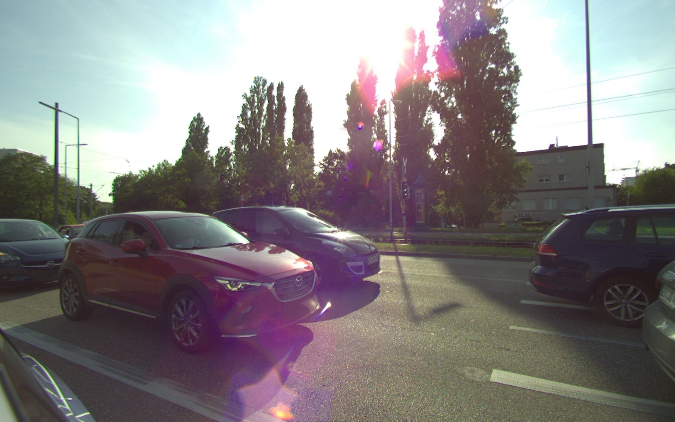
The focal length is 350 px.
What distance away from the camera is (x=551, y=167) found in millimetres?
55661

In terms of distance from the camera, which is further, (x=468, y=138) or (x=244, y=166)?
(x=244, y=166)

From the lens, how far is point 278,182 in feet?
125

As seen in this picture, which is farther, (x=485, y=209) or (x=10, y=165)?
(x=10, y=165)

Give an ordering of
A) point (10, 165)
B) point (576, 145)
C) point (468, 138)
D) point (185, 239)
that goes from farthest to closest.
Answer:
point (10, 165) > point (576, 145) > point (468, 138) > point (185, 239)

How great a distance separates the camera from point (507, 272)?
781 cm

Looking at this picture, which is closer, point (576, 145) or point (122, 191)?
point (576, 145)

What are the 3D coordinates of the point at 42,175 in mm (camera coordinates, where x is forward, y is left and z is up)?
(62284, 51561, 5963)

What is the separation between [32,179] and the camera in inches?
2307

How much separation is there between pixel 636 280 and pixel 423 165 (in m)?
39.9

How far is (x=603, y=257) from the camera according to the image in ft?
14.3

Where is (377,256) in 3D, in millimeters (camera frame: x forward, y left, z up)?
(7023, -911, -903)

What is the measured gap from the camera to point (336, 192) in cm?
6324

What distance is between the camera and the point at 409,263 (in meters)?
9.37

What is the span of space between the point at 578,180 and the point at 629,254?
2359 inches

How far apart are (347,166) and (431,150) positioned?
14.7 meters

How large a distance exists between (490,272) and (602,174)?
5726 centimetres

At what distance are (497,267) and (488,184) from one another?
115 feet

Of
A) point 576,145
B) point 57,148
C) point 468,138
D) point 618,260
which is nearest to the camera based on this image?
point 618,260

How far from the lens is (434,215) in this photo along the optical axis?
1948 inches

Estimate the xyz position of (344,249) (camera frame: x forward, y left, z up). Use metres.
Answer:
(6.58, -0.22, -0.72)

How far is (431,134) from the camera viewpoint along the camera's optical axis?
40.1 m

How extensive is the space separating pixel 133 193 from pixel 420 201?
5057 cm
